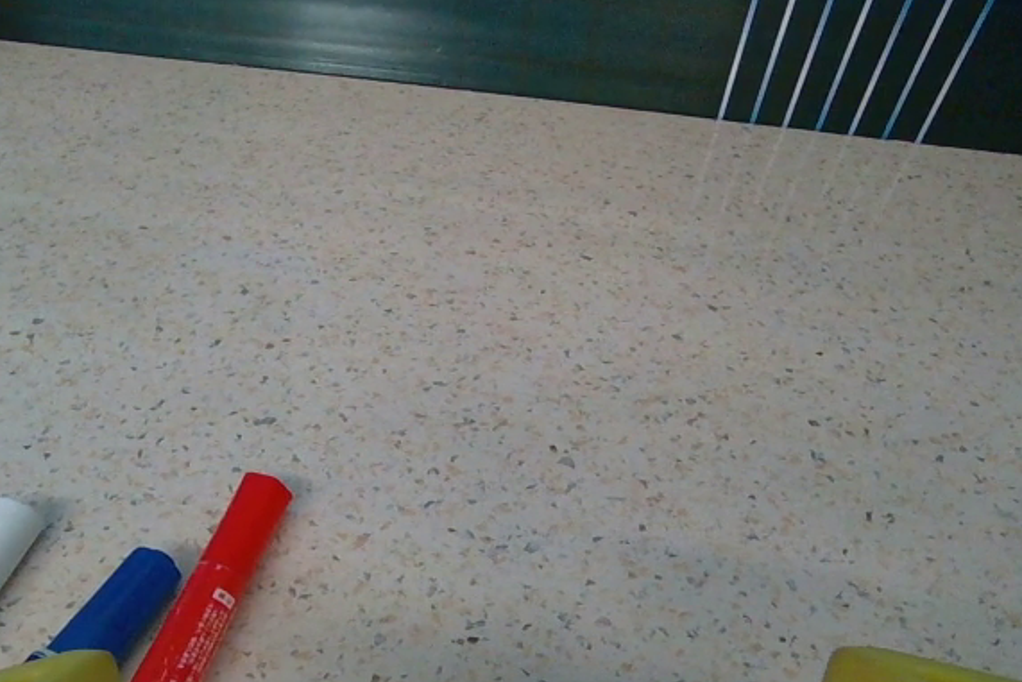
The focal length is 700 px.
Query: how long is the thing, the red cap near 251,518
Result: 0.028 m
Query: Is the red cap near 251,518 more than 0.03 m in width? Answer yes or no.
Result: no
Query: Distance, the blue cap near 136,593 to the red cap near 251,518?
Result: 0.034 m
